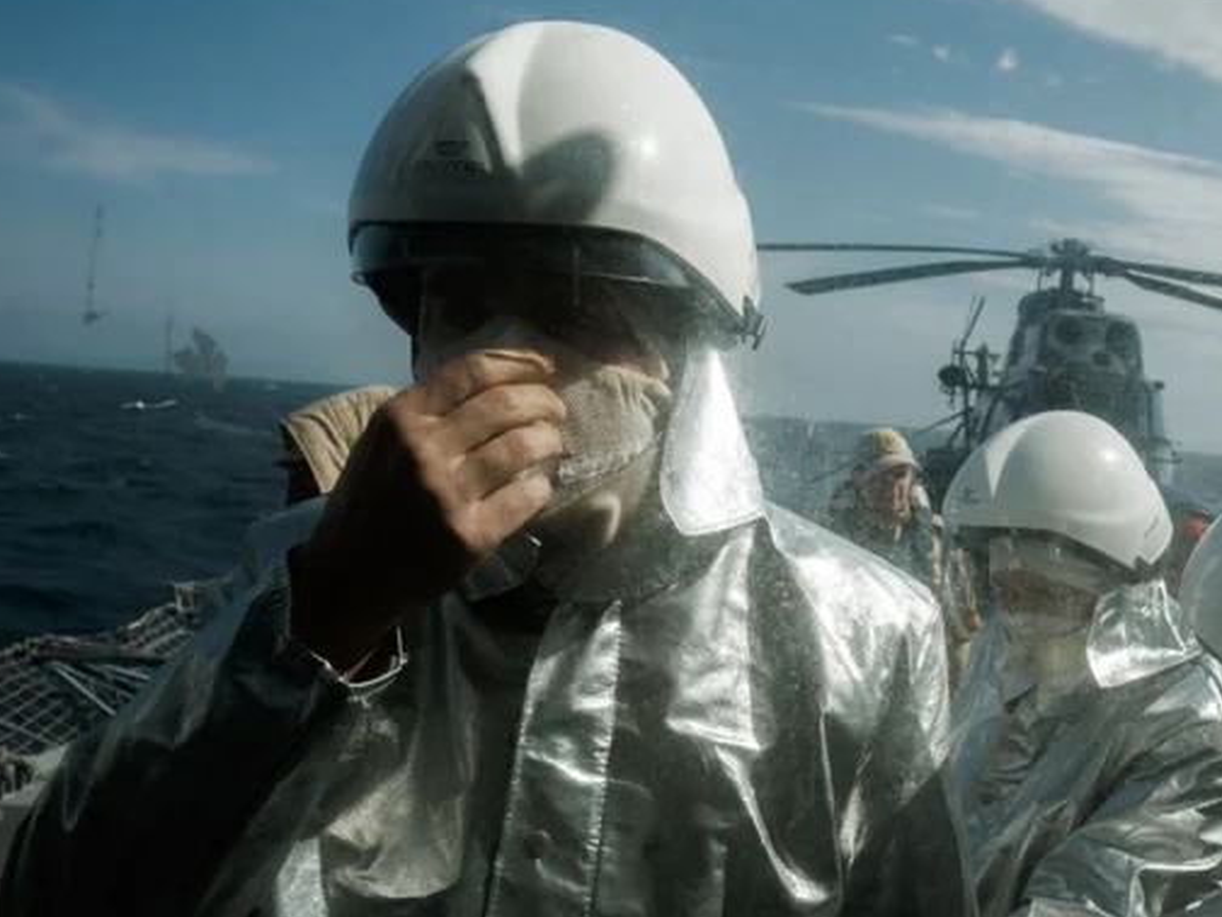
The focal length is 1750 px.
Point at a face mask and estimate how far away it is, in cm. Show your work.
Location: (587, 399)
Endpoints: (464, 335), (646, 452)
Apparent size = √((646 - 464)² + (452 - 335)²) = 216 px
Physical size ≈ 13.7 cm
Distance from the camera = focal length × physical size / apparent size = 1750 × 13.7 / 216 = 111.0 cm
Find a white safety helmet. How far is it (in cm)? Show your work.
Location: (556, 173)
Endpoints: (367, 154), (740, 192)
Apparent size = √((740 - 367)² + (192 - 154)²) = 375 px
Physical size ≈ 25.3 cm
Distance from the camera = focal length × physical size / apparent size = 1750 × 25.3 / 375 = 118.1 cm
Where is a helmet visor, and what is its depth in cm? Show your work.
Location: (515, 251)
Endpoints: (352, 243), (680, 260)
Apparent size = √((680 - 352)² + (260 - 243)²) = 328 px
Physical size ≈ 21.6 cm
Distance from the camera = focal length × physical size / apparent size = 1750 × 21.6 / 328 = 115.2 cm
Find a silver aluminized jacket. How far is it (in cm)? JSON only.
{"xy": [1092, 811], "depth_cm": 212.1}
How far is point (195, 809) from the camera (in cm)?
98.3
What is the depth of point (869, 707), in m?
1.20
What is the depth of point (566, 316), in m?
1.15
